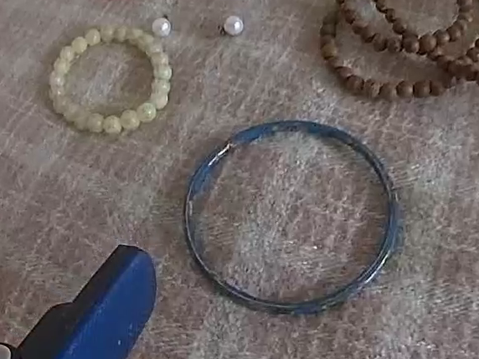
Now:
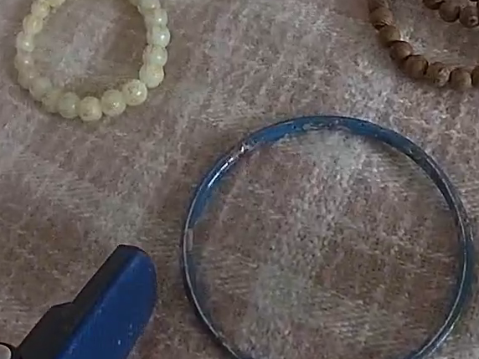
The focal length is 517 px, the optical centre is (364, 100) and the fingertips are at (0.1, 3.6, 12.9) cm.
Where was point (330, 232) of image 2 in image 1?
[292, 199]
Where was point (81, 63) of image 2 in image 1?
[102, 93]
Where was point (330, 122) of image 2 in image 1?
[291, 125]
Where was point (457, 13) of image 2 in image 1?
[385, 44]
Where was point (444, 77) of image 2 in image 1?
[375, 90]
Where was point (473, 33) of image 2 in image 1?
[400, 58]
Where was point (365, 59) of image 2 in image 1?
[318, 81]
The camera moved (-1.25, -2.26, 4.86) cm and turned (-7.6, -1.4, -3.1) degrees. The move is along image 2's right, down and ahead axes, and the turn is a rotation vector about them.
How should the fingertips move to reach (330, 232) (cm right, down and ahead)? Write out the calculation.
In image 1: (292, 199)
Lens distortion: small
Corrected for the turn = (292, 199) rotated by (7.6, 1.4, 3.1) degrees = (303, 126)
Parallax in y = 126 − 232 = -106 px
Pixels from centre = 126 − 100 = 26 px
Depth = (focal length × move down − pixels from centre × move ahead) ÷ parallax = (517 × (-2.26) − 26 × 4.86) ÷ (-106) = (-1168.42 − 126.36) ÷ (-106) = -1294.78 ÷ (-106) = 12.2 cm
Right of the camera = (x − centre x) × depth ÷ focal length = (330 − 364) × 12.2 ÷ 517 = -0.8 cm
Down from the camera = (y − centre y) × depth ÷ focal length = (232 − 100) × 12.2 ÷ 517 = 3.1 cm
From the fingertips = (right, down, depth) − fingertips = (-0.8, 3.1, 12.2) − (0.1, 3.6, 12.9) = (-0.9, -0.5, -0.7) cm
Would closing now pinch that exact spot? yes
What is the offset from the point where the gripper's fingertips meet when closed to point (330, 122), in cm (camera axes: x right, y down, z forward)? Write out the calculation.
In image 1: (291, 125)
Lens distortion: small
Corrected for the turn = (291, 125) rotated by (7.6, 1.4, 3.1) degrees = (304, 53)
Parallax in y = 53 − 122 = -69 px
Pixels from centre = 53 − 100 = -47 px
Depth = (focal length × move down − pixels from centre × move ahead) ÷ parallax = (517 × (-2.26) − (-47) × 4.86) ÷ (-69) = (-1168.42 − (-228.42)) ÷ (-69) = -940 ÷ (-69) = 13.6 cm
Right of the camera = (x − centre x) × depth ÷ focal length = (330 − 364) × 13.6 ÷ 517 = -0.9 cm
Down from the camera = (y − centre y) × depth ÷ focal length = (122 − 100) × 13.6 ÷ 517 = 0.6 cm
From the fingertips = (right, down, depth) − fingertips = (-0.9, 0.6, 13.6) − (0.1, 3.6, 12.9) = (-1.0, -3.0, 0.7) cm
Would closing now pinch that exact spot? no
